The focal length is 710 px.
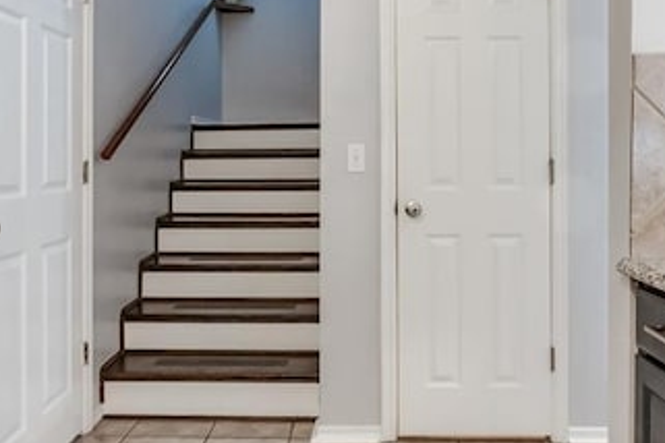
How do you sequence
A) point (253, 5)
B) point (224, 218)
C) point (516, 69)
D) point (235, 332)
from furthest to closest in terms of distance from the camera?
point (253, 5), point (224, 218), point (235, 332), point (516, 69)

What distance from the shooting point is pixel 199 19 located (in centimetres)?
453

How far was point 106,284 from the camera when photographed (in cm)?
310

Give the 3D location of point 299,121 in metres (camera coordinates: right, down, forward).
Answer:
(-0.26, -0.79, 5.50)

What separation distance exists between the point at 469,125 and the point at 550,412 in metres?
1.17

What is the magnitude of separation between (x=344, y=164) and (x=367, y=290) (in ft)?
1.66

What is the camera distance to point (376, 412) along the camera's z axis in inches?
114

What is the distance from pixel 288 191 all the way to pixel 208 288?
77 cm

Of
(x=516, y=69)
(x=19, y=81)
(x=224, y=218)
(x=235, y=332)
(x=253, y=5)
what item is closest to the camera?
(x=19, y=81)

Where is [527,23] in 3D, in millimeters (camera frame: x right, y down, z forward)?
(764, -779, 2723)

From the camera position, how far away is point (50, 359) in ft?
8.55

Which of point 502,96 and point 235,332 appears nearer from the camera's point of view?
point 502,96

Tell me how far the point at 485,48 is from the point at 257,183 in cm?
178

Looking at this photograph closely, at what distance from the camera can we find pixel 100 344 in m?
3.07

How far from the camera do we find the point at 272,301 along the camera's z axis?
353 cm

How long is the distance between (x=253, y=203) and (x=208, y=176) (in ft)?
1.68

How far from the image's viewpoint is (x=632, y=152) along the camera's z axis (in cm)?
155

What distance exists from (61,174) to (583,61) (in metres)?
2.04

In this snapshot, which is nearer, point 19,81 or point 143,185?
point 19,81

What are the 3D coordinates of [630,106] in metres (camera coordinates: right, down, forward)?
(0.66, -0.26, 1.56)

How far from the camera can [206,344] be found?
3299 mm

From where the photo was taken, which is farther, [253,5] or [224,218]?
[253,5]

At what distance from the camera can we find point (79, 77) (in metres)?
2.75
